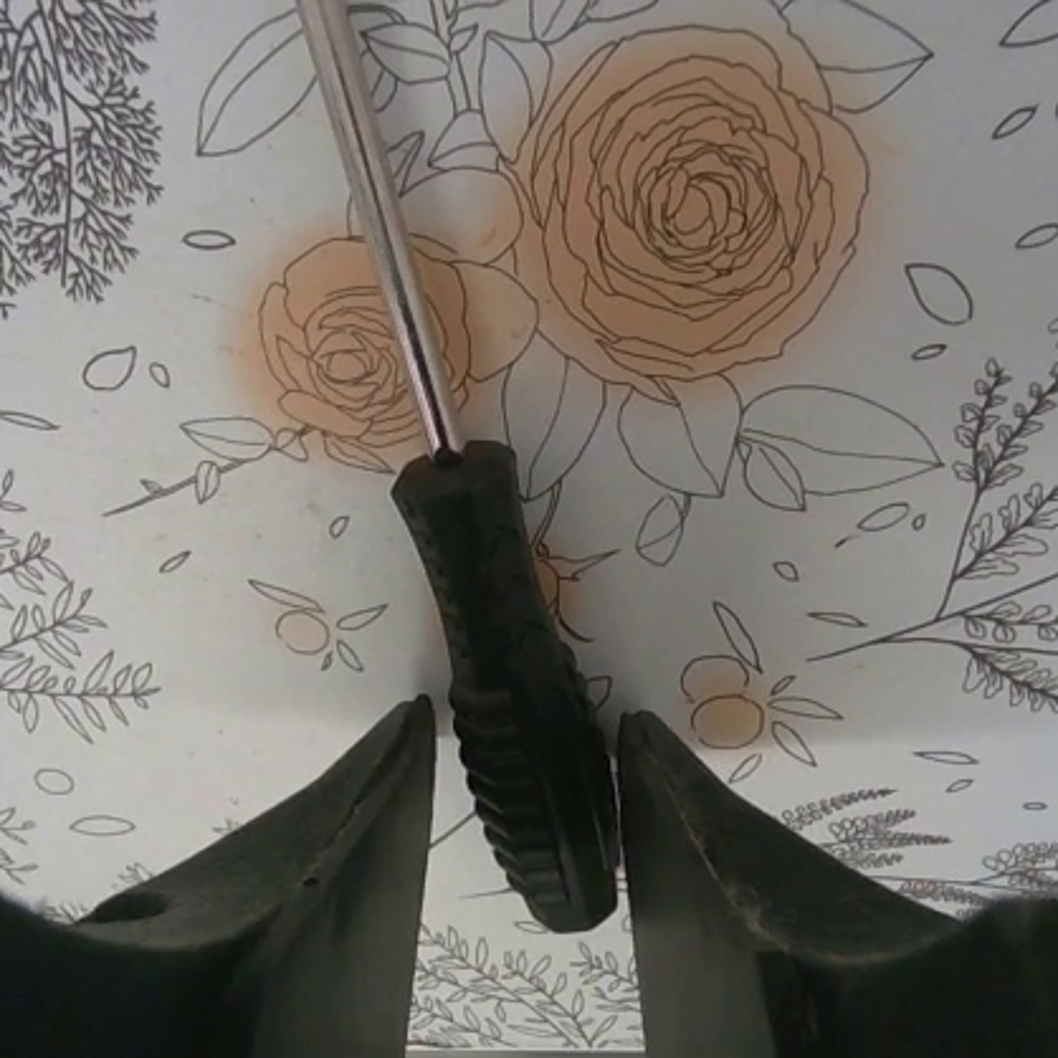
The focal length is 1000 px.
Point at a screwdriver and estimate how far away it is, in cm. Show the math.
Location: (537, 765)
Endpoints: (397, 478), (506, 445)
Size in the image = sqrt((506 - 397)^2 + (478 - 445)^2) = 114 px
True size: about 1.4 cm
Depth = focal length * true size / size in the image = 1000 * 1.4 / 114 = 12.3 cm
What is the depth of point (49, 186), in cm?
11.5
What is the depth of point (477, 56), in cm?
10.5
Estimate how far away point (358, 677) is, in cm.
14.8
